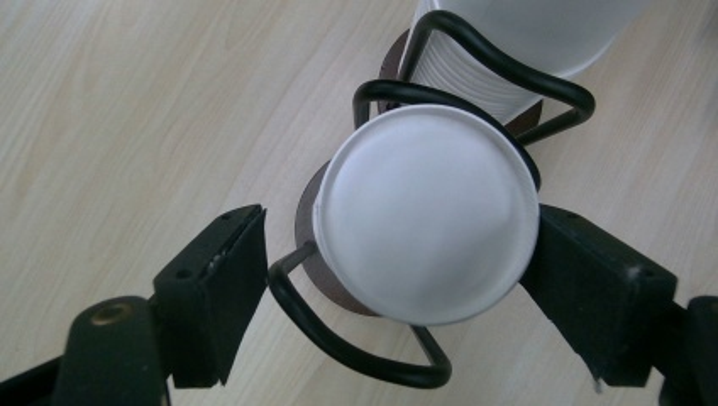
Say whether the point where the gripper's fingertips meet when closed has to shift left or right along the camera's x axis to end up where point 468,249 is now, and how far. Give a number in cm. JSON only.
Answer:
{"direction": "right", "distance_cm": 2.0}

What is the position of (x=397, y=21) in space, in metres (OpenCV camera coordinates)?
(0.026, -0.125, 0.251)

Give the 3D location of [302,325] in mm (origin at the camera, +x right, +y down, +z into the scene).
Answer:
(-17, 36, 108)

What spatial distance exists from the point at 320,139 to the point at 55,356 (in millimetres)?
215

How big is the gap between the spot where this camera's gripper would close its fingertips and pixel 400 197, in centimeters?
1.7

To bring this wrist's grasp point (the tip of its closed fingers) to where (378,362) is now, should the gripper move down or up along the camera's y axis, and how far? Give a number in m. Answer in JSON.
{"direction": "down", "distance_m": 0.039}

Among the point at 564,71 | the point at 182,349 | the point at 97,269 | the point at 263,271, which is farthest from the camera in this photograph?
the point at 97,269

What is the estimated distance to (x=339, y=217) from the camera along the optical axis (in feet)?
0.33

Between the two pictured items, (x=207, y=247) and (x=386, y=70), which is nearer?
(x=207, y=247)

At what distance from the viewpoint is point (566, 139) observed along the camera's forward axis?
24.6cm

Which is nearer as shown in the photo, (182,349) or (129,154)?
(182,349)

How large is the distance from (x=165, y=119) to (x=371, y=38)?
0.15 m

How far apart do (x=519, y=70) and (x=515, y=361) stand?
0.639ft

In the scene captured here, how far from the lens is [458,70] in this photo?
147 mm

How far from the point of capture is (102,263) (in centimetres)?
23.3

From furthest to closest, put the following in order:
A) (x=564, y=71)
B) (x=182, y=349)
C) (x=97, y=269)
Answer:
(x=97, y=269) → (x=564, y=71) → (x=182, y=349)

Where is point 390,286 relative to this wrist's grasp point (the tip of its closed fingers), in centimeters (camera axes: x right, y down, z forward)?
(-0.1, 1.5, -1.4)

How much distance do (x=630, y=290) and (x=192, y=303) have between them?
77 mm

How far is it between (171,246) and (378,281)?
185 mm

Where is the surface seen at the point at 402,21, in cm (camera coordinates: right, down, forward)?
(2.9, -12.5, 25.1)

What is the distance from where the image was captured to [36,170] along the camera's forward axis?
235 mm

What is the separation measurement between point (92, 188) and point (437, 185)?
23.7 centimetres

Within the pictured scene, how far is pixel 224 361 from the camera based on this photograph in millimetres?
73

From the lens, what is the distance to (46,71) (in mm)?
240

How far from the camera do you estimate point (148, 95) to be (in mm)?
241

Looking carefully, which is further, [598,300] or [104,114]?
[104,114]

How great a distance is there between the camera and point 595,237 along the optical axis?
7.7cm
